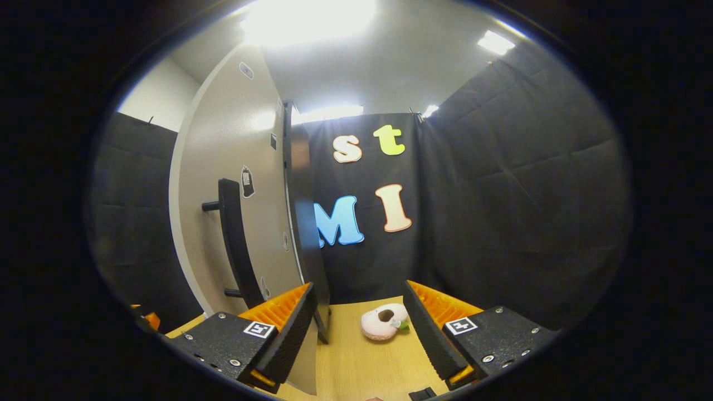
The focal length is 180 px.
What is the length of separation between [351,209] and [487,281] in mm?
835

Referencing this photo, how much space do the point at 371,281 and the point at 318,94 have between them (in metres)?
2.841

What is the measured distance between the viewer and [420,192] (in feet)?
3.345

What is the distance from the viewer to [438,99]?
6.920 ft

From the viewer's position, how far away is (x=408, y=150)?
109.6 cm

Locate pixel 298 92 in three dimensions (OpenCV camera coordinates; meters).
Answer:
(-0.910, -1.974, 2.123)

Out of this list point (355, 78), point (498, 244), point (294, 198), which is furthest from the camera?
point (355, 78)

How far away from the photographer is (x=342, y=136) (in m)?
1.143

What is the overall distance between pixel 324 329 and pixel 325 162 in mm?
1003

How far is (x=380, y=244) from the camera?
0.964m

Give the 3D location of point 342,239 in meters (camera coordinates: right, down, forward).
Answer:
(-0.082, 0.223, 0.970)

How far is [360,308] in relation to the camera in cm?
74.0

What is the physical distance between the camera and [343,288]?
920mm

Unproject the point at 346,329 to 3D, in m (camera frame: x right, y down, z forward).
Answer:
(-0.047, 0.584, 0.561)

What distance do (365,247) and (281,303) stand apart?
0.889 meters

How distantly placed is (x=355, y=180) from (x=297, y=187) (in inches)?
24.18

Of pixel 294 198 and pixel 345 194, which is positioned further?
pixel 345 194

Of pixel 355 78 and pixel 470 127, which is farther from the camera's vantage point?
pixel 355 78

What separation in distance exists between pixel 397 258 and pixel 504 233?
59.7 cm

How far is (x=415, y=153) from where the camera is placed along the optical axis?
1.086m

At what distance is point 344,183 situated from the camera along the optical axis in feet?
3.432

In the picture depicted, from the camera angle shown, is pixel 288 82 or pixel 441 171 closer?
pixel 441 171

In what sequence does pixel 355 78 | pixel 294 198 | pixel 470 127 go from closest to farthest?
pixel 294 198
pixel 470 127
pixel 355 78
